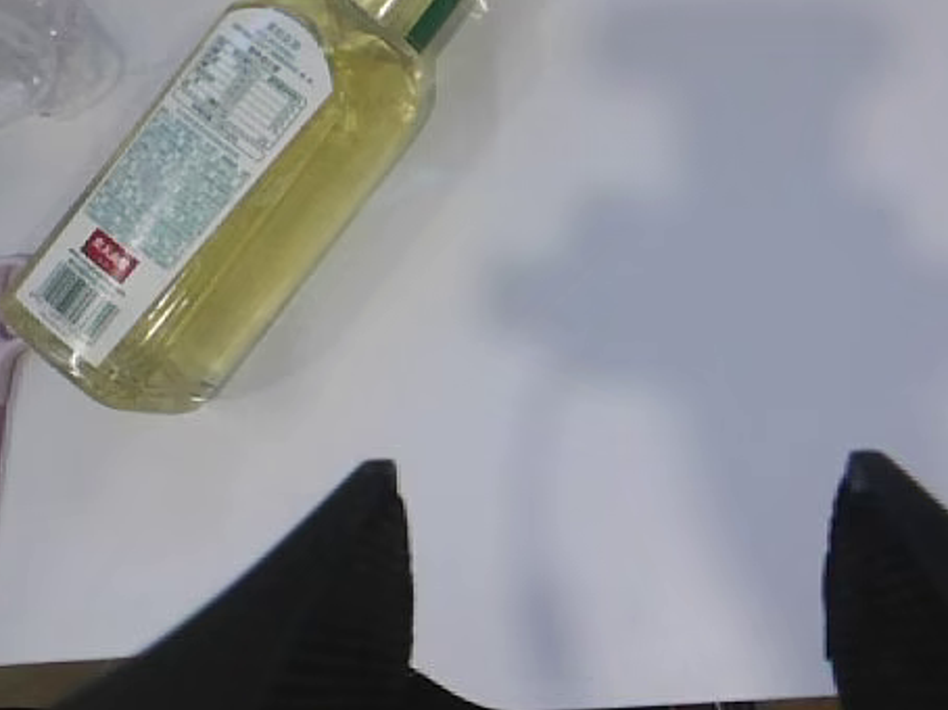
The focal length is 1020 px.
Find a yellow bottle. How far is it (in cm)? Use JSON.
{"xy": [299, 99], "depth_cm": 31.2}
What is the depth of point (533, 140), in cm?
36.6
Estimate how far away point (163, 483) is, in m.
0.363
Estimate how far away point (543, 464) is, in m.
0.349
